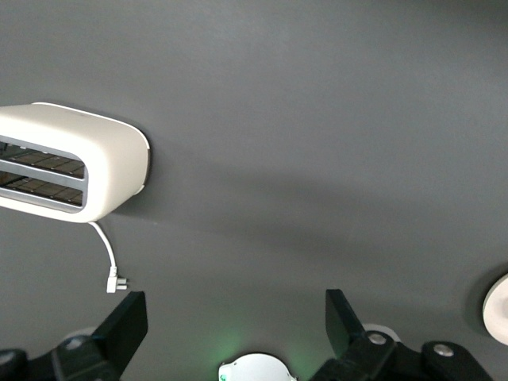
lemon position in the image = not in view
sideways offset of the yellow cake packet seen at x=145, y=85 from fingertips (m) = not in view
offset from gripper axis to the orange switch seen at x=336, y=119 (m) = not found
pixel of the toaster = x=67, y=167
